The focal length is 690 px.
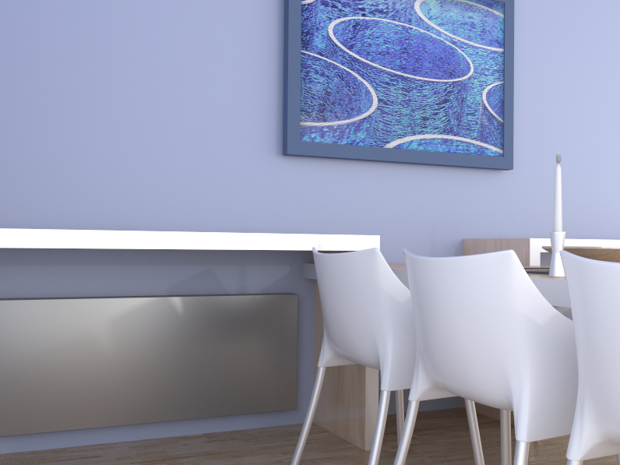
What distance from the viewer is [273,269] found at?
304cm

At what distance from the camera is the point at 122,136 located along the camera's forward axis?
2761 millimetres

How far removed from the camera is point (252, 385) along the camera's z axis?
9.53 ft

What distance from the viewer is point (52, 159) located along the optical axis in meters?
2.64

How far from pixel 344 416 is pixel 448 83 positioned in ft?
5.43

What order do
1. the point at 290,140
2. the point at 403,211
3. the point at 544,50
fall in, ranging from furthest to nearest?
the point at 544,50 → the point at 403,211 → the point at 290,140

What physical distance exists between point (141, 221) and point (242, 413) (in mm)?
907

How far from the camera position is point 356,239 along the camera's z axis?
2.69 meters

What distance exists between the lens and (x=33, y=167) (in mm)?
2609

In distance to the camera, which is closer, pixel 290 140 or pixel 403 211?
pixel 290 140

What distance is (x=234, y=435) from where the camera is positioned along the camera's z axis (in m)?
2.88

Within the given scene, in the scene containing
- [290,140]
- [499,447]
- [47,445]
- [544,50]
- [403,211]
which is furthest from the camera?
[544,50]

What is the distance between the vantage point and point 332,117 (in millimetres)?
3101

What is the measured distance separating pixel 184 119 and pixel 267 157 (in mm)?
403

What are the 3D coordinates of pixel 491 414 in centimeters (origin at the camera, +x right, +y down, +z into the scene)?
(85, 86, 328)

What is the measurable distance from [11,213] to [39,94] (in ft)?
1.55

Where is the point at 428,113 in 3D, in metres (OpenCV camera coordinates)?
(0.57, -0.57, 3.33)

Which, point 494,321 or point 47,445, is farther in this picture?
point 47,445

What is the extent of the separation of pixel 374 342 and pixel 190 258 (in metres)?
1.05

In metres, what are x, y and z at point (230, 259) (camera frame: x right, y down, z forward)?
(-0.34, 0.12, 2.96)

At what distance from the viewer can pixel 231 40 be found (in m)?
2.97

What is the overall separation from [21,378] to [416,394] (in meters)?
1.48
